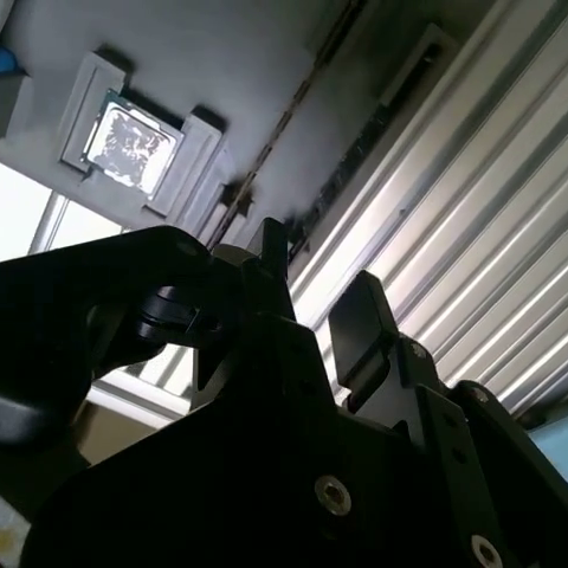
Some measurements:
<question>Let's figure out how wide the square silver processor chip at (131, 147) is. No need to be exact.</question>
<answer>about 4 centimetres</answer>
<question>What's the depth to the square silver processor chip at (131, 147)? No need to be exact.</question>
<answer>about 21 centimetres</answer>
